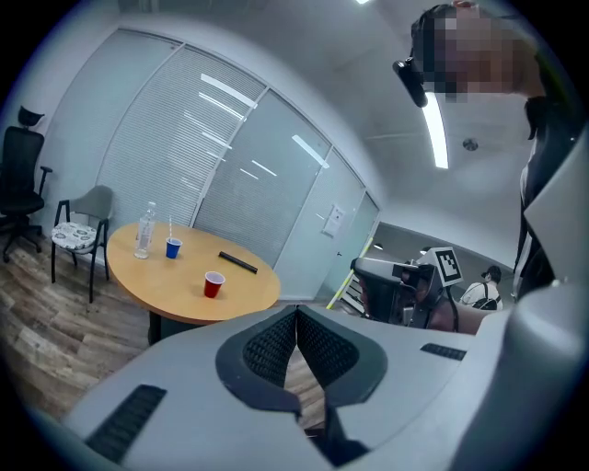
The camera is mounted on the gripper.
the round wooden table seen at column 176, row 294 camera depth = 0.36 m
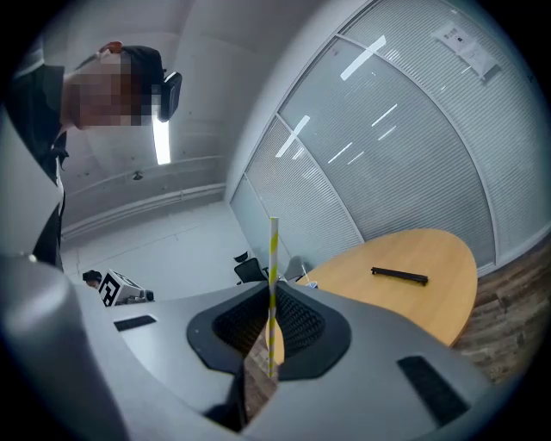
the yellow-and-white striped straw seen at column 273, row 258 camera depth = 0.10 m
